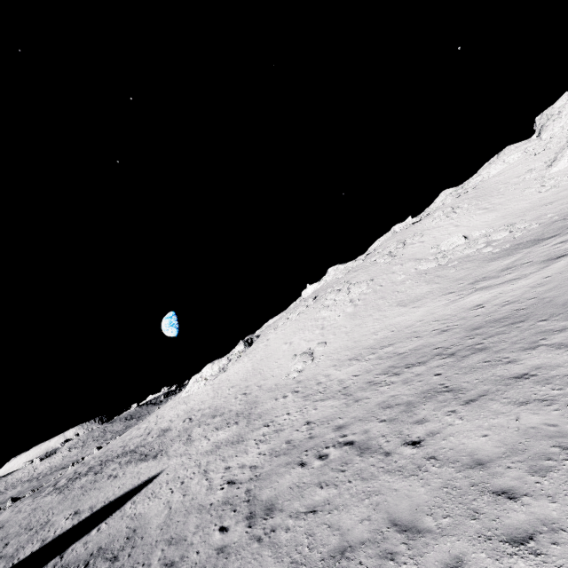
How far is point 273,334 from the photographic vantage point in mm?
43719

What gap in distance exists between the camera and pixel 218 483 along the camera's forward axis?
50.1ft

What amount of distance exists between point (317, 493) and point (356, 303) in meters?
24.8

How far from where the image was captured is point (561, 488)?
567 centimetres

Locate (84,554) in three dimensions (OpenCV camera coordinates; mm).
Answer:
(-10743, 14571, 15312)

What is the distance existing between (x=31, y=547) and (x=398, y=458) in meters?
25.7

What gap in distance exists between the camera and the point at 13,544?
20.5m

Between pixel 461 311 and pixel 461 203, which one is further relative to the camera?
pixel 461 203

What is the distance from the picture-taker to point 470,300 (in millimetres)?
19125

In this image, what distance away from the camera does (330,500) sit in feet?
29.6

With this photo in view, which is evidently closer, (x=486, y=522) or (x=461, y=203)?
(x=486, y=522)

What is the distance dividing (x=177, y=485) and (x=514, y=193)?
47948 mm

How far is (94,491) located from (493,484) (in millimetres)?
30085

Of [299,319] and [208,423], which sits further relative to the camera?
[299,319]

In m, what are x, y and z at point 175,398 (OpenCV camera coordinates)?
(-20.21, 21.36, 52.78)

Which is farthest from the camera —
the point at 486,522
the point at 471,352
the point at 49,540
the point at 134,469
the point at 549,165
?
the point at 549,165

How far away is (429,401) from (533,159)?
51478mm

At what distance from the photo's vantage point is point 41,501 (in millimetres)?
28734

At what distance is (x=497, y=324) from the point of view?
1388 centimetres

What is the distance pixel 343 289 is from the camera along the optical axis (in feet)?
130

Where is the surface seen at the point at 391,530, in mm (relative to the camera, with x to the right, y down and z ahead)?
(2591, 5918, 6824)

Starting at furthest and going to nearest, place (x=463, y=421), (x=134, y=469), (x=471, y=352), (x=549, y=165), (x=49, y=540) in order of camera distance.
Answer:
(x=549, y=165)
(x=134, y=469)
(x=49, y=540)
(x=471, y=352)
(x=463, y=421)

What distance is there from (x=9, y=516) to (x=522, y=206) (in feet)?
215
